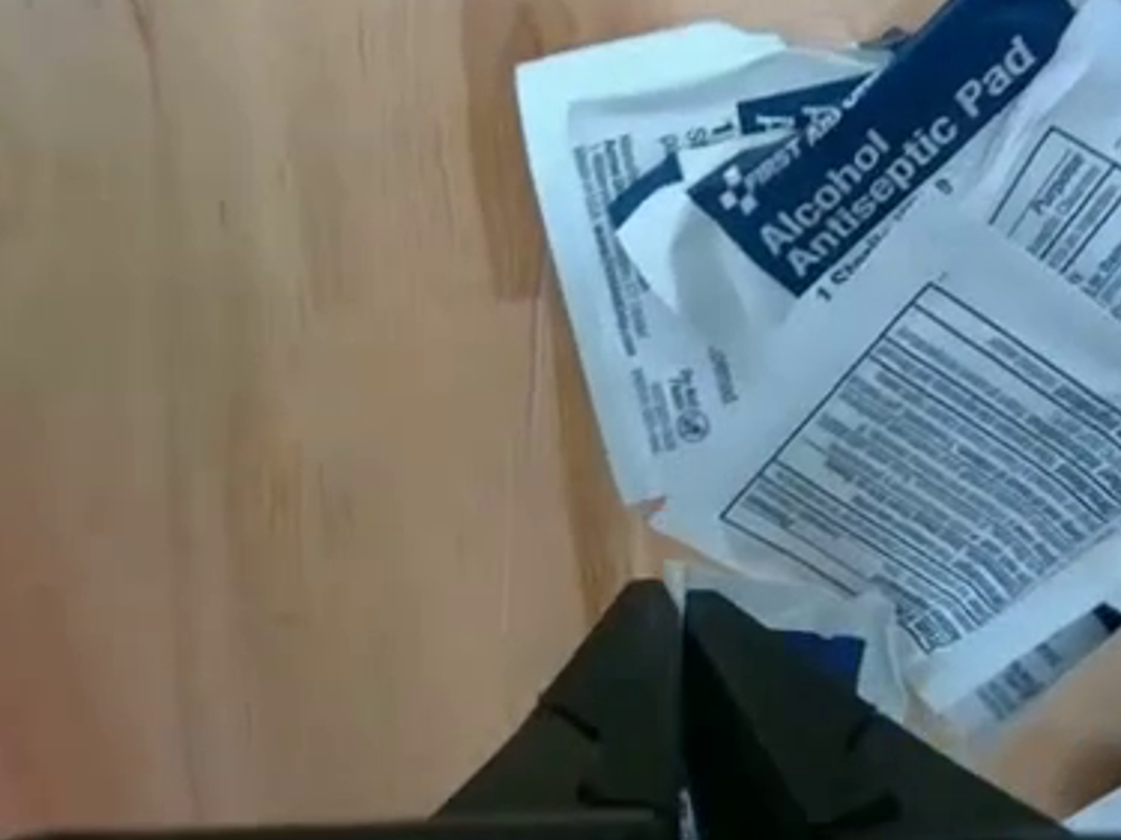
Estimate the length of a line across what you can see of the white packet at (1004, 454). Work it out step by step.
Physical size ≈ 4.2 cm
Opposite edges: (897, 615), (1099, 312)
Size in the image = √((1099 − 897)² + (615 − 312)²) = 364 px
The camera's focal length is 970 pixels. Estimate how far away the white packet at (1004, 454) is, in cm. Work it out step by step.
Distance = focal length × physical size ÷ size in the image = 970 × 4.2 ÷ 364 = 11.2 cm
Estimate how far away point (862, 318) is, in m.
0.106
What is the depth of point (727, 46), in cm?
10.2
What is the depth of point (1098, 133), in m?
0.098
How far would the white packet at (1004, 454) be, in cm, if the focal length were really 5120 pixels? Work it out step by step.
Distance = focal length × physical size ÷ size in the image = 5120 × 4.2 ÷ 364 = 59.1 cm
